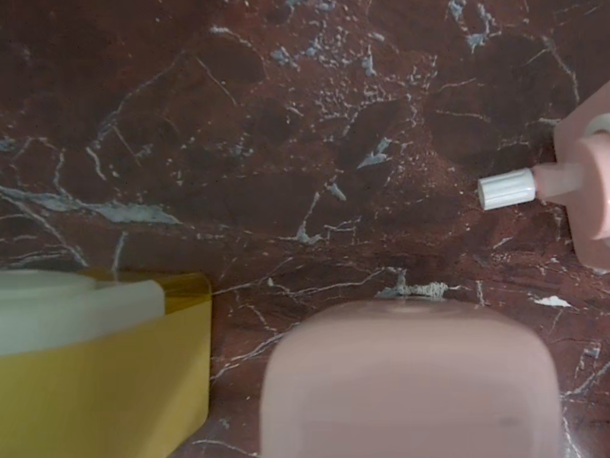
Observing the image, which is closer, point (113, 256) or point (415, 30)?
point (415, 30)

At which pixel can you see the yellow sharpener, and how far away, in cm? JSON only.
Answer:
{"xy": [31, 422], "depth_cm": 11.4}

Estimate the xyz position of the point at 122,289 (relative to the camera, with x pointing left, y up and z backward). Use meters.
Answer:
(0.051, -0.017, -0.139)

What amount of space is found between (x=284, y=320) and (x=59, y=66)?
5.44 inches

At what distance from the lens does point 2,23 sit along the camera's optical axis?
215mm

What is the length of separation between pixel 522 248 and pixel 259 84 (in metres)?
0.127

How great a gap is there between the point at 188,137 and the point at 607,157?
0.161m

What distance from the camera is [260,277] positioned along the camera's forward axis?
0.602 feet

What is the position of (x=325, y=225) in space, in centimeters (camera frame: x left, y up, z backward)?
(-1.0, 0.1, -17.7)

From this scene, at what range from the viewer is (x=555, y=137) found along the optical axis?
0.482ft

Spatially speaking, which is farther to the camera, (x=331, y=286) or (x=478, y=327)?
(x=331, y=286)

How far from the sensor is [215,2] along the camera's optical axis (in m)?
0.191

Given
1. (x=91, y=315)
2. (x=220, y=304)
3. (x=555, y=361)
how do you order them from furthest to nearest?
(x=220, y=304)
(x=555, y=361)
(x=91, y=315)

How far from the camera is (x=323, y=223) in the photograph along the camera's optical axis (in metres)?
0.177

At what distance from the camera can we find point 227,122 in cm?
18.8

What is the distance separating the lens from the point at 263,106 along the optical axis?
18.4 cm

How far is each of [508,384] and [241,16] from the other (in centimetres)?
17.4

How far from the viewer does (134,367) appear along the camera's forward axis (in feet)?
0.456

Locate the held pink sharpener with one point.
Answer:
(411, 442)
